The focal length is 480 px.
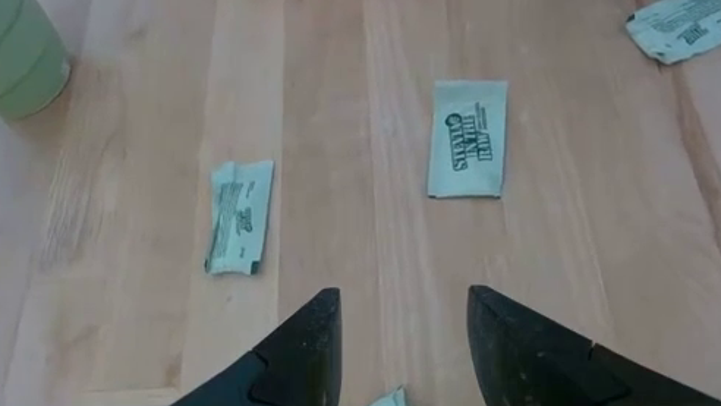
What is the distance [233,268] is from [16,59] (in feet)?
0.575

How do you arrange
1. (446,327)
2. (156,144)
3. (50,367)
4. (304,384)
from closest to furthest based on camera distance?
(304,384)
(446,327)
(50,367)
(156,144)

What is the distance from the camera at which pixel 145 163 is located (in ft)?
0.855

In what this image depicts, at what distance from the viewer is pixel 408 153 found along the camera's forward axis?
23.1cm

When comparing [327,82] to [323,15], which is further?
[323,15]

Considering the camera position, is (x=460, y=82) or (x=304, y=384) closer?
(x=304, y=384)

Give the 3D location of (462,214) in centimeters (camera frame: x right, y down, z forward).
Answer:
(4.6, 0.5, 21.3)

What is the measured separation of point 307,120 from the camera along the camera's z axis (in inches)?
9.86

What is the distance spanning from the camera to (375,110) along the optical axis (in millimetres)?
244

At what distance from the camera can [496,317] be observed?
0.287 ft

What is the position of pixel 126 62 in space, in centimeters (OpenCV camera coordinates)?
(-14.6, -8.8, 29.6)

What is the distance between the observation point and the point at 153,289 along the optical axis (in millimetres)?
228

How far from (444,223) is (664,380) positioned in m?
0.151

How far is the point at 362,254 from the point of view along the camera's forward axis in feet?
0.705

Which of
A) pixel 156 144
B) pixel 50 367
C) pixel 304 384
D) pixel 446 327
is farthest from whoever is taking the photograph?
pixel 156 144

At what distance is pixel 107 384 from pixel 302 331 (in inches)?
7.14

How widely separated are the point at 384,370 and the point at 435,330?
0.027 metres

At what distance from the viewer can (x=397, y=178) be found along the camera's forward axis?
8.94 inches

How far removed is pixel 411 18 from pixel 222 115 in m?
0.117

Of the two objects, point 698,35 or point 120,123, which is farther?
point 120,123

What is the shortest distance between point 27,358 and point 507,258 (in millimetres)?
234

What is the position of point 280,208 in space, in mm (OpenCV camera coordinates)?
(-39, 3, 233)

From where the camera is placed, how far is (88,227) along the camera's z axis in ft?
0.823
